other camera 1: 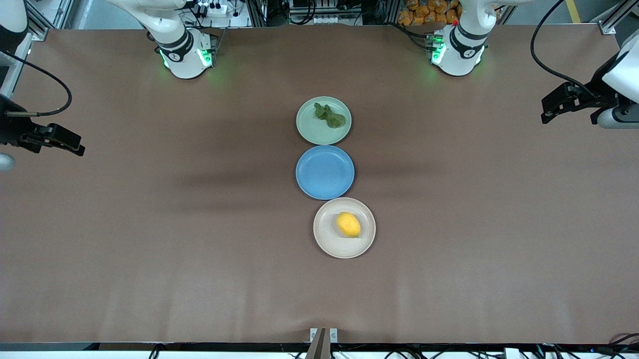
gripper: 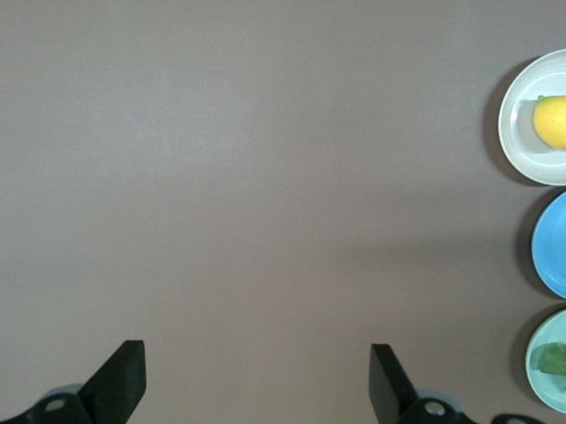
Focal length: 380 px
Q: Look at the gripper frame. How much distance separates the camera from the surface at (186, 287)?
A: 0.655 meters
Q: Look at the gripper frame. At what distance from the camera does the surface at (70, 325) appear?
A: 0.676 meters
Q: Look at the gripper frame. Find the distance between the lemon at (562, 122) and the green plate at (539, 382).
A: 0.431 meters
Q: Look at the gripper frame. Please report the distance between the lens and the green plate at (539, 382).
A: 0.641 meters
